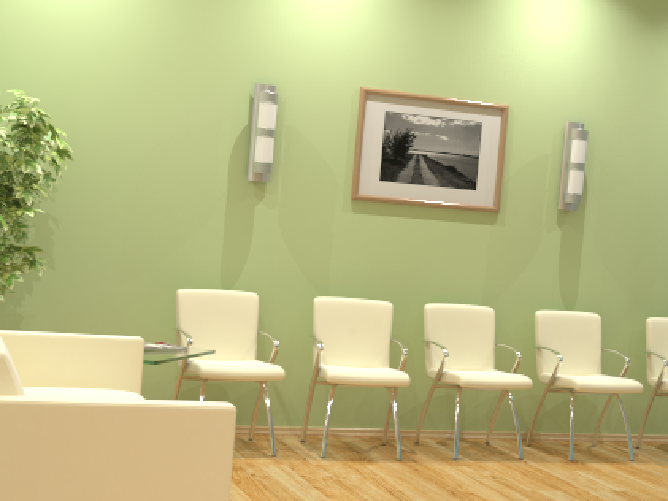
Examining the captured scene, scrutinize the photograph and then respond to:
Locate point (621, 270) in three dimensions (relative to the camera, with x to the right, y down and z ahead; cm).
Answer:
(193, 13, 935)

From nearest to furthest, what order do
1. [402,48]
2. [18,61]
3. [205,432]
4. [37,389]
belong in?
[205,432]
[37,389]
[18,61]
[402,48]

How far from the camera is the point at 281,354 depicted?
28.6 ft

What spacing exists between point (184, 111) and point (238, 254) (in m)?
0.90

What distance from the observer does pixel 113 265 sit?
841 cm

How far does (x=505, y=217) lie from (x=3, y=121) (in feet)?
10.2

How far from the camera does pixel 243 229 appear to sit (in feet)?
28.2

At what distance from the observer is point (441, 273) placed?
29.5ft

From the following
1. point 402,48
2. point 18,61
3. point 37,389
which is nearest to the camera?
point 37,389

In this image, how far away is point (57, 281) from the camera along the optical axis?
8.33m

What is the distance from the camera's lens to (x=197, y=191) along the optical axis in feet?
27.9

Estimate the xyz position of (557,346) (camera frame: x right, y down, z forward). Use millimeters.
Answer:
(1444, 621, 9005)

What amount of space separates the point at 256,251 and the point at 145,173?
31.4 inches

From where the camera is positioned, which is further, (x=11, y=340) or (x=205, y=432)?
(x=11, y=340)

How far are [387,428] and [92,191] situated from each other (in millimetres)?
2237

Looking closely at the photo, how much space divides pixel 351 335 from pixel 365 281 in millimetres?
425

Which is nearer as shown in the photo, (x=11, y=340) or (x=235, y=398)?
(x=11, y=340)

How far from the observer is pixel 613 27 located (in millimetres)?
9217

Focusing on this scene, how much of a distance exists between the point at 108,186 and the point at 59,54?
79 cm

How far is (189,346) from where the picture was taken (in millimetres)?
8005

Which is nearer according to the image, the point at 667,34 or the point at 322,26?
the point at 322,26

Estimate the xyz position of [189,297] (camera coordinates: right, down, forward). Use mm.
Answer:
(-828, 274, 8353)

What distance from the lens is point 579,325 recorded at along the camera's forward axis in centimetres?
910
